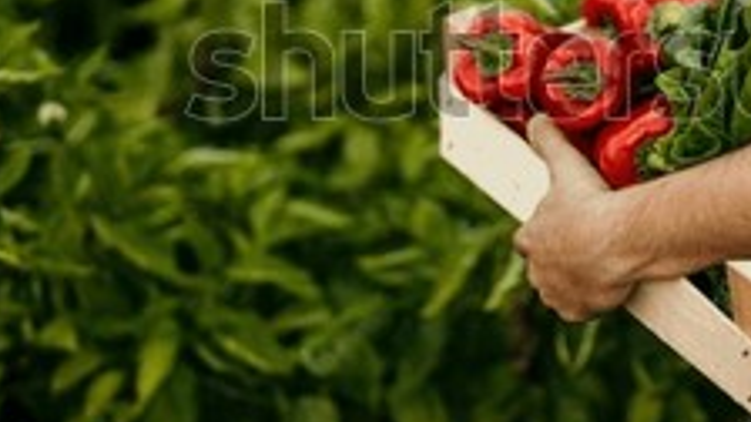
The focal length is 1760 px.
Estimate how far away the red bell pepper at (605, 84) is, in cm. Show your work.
Edges: (581, 30), (581, 134)
True size ≈ 12.0 cm
Size in pixels = 134 - 30 = 104 px
Distance from the camera = focal length * true size / size in pixels = 1760 * 12.0 / 104 = 203.1 cm
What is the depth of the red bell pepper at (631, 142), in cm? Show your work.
Edges: (659, 95), (607, 185)
True size ≈ 11.4 cm
Size in pixels = sqrt((659 - 607)^2 + (185 - 95)^2) = 104 px
Distance from the camera = focal length * true size / size in pixels = 1760 * 11.4 / 104 = 192.9 cm
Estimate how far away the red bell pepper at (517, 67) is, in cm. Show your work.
Edges: (520, 10), (488, 110)
True size ≈ 12.6 cm
Size in pixels = sqrt((520 - 488)^2 + (110 - 10)^2) = 105 px
Distance from the camera = focal length * true size / size in pixels = 1760 * 12.6 / 105 = 211.2 cm
